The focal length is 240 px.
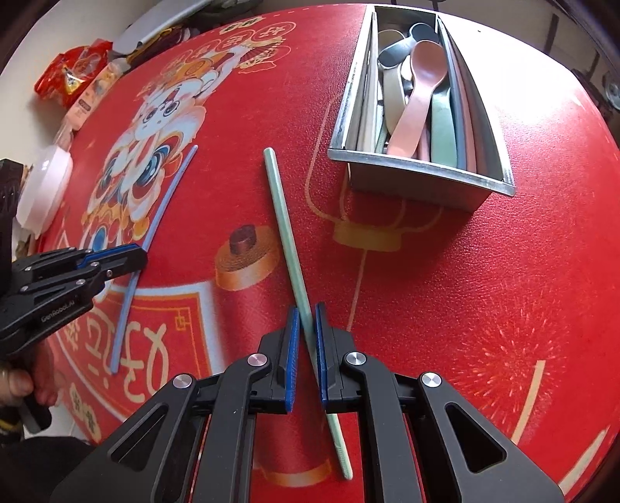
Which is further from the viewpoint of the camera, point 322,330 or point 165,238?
point 165,238

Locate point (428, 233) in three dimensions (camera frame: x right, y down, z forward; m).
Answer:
(0.070, -0.013, 0.124)

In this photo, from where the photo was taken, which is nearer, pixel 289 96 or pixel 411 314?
pixel 411 314

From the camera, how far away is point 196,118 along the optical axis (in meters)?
0.20

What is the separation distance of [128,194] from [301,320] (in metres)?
0.23

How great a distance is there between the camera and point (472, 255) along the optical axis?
0.375ft

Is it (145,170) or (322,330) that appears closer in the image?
(322,330)

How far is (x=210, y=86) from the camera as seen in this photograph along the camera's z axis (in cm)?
22.1

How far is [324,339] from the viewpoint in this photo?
0.09 m

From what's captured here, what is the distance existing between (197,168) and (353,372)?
19.1cm

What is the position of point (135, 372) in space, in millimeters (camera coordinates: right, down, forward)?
(-143, 96, 146)

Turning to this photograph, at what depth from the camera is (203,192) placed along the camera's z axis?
0.559ft

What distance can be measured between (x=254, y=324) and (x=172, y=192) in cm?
13.7

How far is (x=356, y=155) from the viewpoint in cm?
10.1

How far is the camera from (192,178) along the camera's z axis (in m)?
0.18

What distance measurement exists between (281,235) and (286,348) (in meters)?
0.07

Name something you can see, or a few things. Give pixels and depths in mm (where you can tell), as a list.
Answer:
- pink spoon (416, 93): 123 mm
- steel utensil tray (422, 173): 94 mm
- white lidded container (47, 185)
- pale green chopstick (283, 216): 144 mm

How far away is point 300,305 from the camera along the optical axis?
0.13 meters
